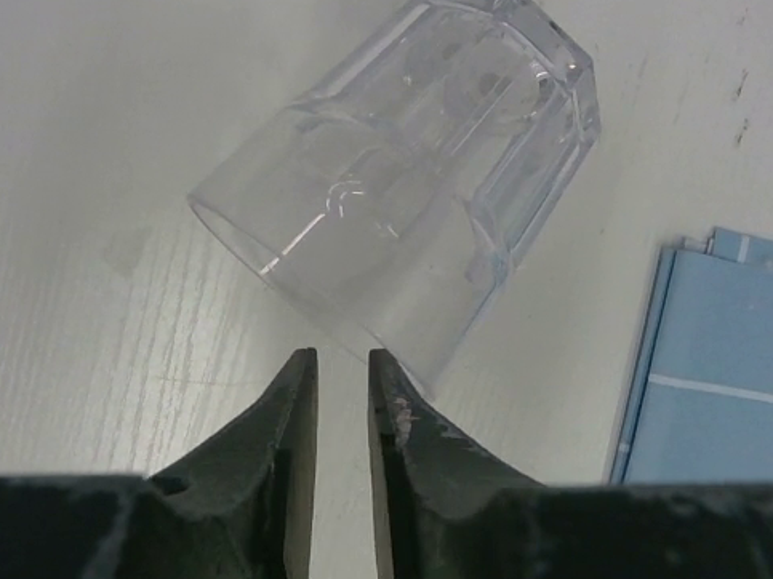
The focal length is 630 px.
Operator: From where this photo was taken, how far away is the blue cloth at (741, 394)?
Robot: ~22.6 centimeters
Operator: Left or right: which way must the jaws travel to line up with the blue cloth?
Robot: Right
